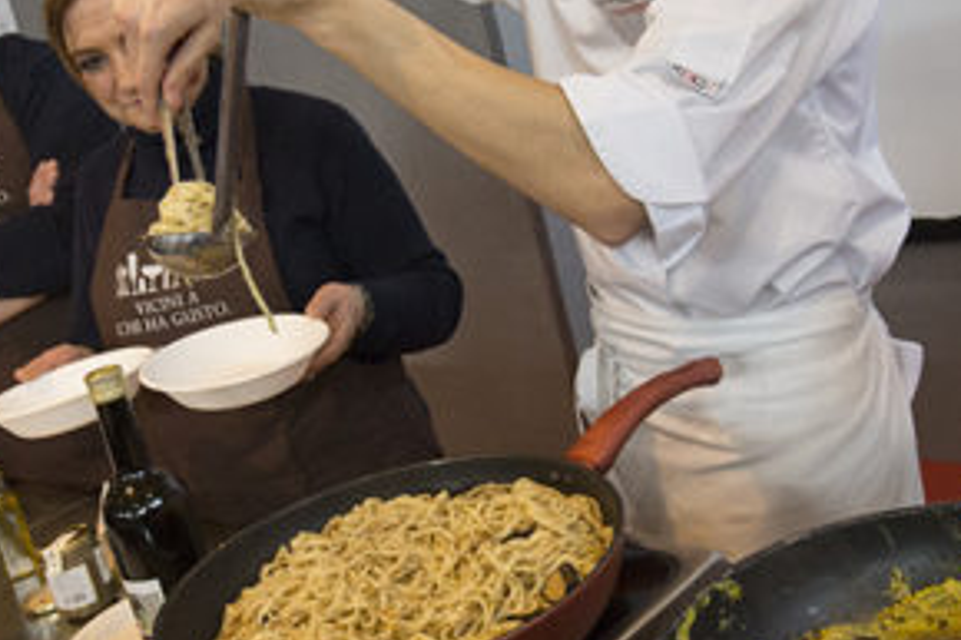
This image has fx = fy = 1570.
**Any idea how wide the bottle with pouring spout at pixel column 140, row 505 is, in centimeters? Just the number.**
7.3

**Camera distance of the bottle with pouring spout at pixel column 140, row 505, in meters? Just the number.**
1.344

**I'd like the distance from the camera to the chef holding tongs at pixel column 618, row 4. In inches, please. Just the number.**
61.4

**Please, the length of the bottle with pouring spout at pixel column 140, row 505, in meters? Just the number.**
0.236

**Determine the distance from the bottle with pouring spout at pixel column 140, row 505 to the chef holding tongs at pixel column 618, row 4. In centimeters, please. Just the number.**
66.1

